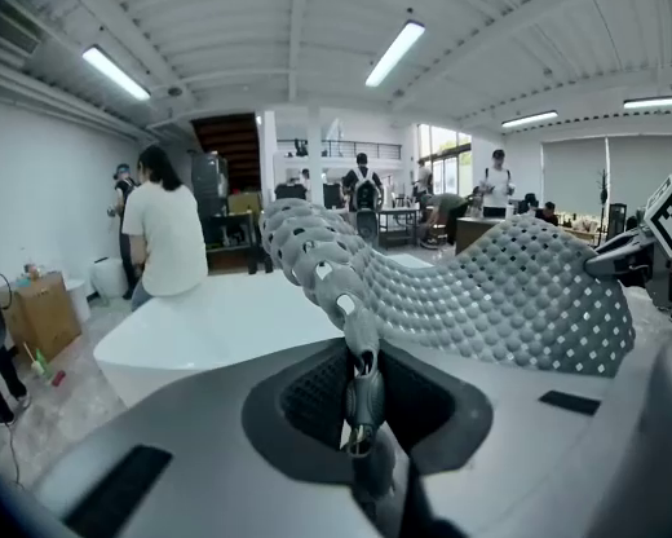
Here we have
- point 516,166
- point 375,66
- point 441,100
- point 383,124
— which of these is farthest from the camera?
point 383,124

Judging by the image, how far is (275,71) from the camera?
64.46 inches

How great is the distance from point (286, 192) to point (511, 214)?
125.07 inches

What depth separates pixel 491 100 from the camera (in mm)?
2027

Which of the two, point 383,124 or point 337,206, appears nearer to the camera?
point 337,206

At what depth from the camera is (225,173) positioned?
3.176 m

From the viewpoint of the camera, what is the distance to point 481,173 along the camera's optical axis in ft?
13.173

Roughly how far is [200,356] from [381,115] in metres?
4.081

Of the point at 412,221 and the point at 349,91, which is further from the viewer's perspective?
the point at 412,221

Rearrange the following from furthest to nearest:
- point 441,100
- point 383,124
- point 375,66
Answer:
point 383,124 → point 441,100 → point 375,66

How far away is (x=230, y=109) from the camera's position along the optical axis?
92.11 inches

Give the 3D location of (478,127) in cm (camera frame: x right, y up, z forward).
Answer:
(331.6, 328.3, 313.2)

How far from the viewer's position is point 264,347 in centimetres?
51.9

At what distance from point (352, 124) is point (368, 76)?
374.1 cm

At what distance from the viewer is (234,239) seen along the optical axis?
10.544ft

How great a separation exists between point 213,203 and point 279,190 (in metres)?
1.171

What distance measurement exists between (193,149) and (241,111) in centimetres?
190.5

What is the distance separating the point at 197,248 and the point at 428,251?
3316mm

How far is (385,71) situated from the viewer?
152.6cm

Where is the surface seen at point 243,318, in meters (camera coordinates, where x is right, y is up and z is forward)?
(-0.323, -0.177, 0.662)

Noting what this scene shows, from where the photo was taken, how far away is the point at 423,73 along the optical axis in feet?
5.787

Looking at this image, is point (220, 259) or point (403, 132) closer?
point (220, 259)

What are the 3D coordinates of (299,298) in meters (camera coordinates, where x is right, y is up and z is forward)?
(-0.148, -0.118, 0.790)
